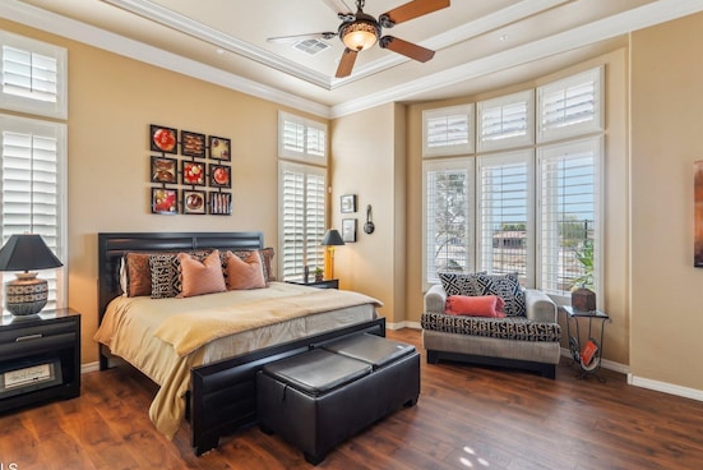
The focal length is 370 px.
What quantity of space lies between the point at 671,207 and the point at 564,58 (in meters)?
1.83

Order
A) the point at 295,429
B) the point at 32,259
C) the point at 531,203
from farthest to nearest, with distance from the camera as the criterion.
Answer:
the point at 531,203 > the point at 32,259 > the point at 295,429

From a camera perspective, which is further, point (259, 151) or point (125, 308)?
point (259, 151)

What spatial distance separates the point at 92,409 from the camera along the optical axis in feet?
9.50

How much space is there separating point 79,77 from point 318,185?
329 cm

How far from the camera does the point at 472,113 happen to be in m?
5.02

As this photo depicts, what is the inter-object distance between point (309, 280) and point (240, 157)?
2.03m

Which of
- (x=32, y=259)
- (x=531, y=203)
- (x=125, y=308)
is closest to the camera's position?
(x=32, y=259)

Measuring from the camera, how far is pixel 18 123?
10.2 feet

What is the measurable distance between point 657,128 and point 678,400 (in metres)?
2.31

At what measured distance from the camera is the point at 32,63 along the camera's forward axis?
10.4ft

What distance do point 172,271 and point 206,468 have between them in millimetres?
1923

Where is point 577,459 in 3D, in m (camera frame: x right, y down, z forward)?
(1.40, 1.39, 2.43)

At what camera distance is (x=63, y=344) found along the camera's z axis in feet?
9.77

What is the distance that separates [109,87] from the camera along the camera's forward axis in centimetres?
365

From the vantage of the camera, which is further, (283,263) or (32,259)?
(283,263)

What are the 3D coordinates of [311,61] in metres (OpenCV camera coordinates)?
(-0.50, -2.15, 4.49)

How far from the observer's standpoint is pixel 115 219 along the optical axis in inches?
147

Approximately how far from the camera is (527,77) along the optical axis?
14.6ft

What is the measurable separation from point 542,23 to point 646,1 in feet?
2.53

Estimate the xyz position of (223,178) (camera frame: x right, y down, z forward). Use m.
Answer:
(-1.64, -0.73, 4.63)

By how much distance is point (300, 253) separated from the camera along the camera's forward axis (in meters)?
5.55

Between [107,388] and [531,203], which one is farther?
[531,203]
